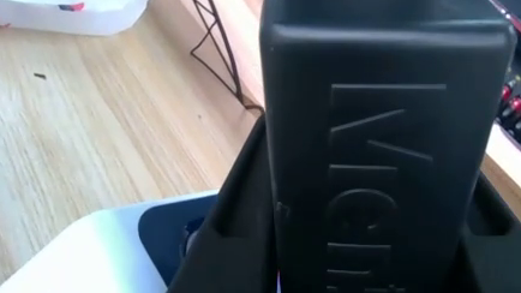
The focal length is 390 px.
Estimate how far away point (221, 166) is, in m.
0.318
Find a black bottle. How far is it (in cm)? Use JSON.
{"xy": [389, 42], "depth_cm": 5.4}
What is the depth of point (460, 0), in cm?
6.0
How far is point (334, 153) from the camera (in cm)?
6.4
